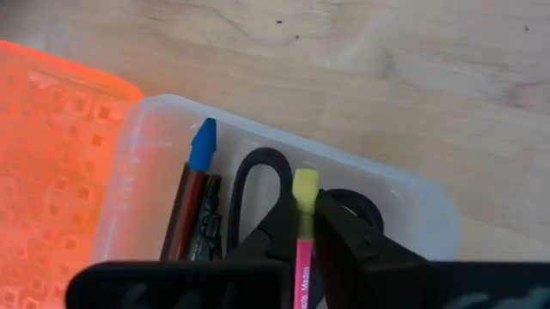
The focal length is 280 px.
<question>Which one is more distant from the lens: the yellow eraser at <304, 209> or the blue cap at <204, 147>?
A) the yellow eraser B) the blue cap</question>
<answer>B</answer>
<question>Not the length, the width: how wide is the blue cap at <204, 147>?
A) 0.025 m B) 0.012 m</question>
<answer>B</answer>
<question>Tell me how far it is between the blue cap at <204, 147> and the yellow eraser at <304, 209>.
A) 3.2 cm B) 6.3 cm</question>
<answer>B</answer>
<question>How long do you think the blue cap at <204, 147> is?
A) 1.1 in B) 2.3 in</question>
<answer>A</answer>
